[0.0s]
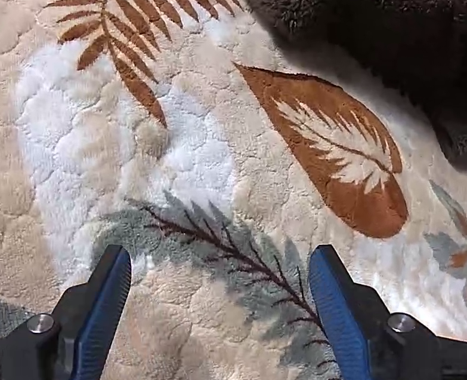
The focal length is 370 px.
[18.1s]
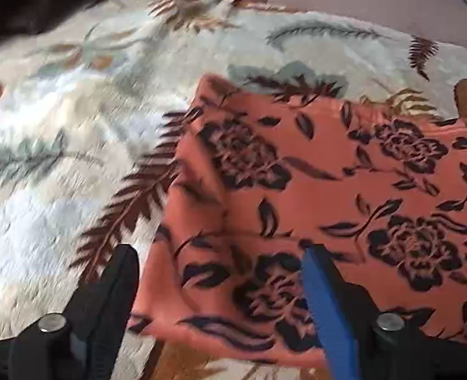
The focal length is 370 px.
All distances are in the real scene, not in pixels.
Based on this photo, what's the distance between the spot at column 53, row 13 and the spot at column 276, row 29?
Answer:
33.9 cm
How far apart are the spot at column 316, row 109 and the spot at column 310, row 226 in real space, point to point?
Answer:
13.6 cm
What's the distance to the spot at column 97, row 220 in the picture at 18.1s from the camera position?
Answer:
26.1 cm
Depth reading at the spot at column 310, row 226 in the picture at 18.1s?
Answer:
26.1 cm
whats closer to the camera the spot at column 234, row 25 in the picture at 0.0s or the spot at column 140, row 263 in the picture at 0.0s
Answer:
the spot at column 140, row 263 in the picture at 0.0s
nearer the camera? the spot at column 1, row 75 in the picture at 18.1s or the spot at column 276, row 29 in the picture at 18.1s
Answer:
the spot at column 1, row 75 in the picture at 18.1s
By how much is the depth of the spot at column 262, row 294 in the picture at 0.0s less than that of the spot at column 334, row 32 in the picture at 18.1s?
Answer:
35.0 cm
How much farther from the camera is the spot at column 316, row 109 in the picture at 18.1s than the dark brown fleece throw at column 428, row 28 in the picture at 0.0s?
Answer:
9.2 cm
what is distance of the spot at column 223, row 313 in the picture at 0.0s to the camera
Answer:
17.2 cm
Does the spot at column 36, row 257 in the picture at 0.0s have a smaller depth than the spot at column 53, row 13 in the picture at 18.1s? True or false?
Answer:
true
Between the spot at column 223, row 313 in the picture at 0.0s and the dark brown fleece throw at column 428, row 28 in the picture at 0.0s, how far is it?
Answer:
26.8 cm
